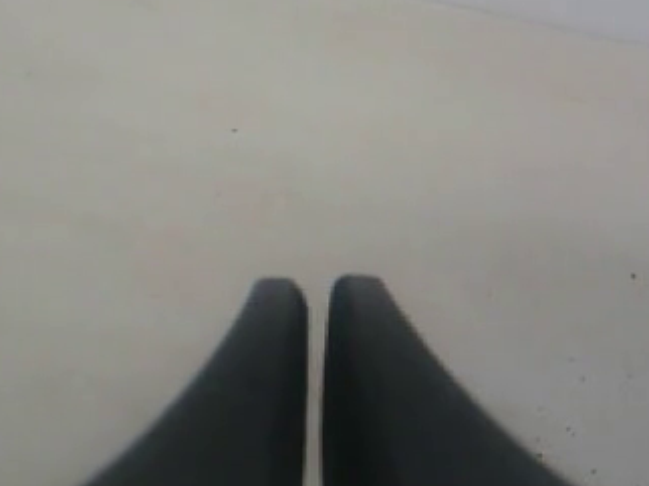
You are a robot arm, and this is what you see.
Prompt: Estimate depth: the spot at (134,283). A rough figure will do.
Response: It's roughly 406 millimeters from the lens.

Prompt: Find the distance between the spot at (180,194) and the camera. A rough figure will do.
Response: Its depth is about 456 millimeters.

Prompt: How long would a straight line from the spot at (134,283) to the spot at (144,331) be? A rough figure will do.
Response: Roughly 27 millimeters.

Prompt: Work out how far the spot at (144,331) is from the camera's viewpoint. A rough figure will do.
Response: About 387 millimeters from the camera.

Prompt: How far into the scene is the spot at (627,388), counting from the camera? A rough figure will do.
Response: Its depth is about 421 millimeters.

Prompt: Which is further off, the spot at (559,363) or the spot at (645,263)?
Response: The farther one is the spot at (645,263).

